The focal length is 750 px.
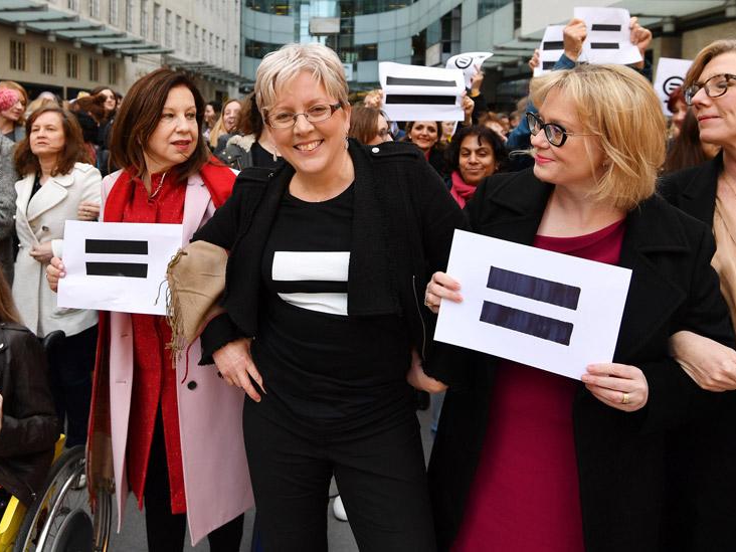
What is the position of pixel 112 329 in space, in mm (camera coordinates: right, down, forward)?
(-925, 193, 2684)

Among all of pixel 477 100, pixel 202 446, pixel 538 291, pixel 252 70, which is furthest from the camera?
pixel 252 70

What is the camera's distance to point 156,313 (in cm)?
247

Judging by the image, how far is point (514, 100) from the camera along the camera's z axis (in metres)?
24.9

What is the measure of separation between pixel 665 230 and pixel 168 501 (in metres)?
1.98

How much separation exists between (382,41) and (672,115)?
6125 centimetres

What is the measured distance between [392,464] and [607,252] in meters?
0.81

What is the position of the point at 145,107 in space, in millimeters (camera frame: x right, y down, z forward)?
(-760, -576, 2536)

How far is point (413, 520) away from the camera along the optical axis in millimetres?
2076

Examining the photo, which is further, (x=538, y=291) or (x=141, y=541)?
(x=141, y=541)

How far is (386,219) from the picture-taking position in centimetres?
203

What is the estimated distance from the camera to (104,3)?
104 feet

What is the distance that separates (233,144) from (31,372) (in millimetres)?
3362

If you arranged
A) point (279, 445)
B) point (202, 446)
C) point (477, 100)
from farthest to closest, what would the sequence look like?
point (477, 100) > point (202, 446) > point (279, 445)

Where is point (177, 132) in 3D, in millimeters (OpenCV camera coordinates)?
(-656, -495, 2560)

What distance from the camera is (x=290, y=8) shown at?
226 ft

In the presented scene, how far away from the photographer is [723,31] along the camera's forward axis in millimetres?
14207

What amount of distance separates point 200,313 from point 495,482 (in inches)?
37.8

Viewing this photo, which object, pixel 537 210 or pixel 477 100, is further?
pixel 477 100

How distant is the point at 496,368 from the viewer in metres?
2.01

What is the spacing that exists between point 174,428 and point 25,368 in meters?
0.56

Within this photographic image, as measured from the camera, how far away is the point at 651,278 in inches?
73.3
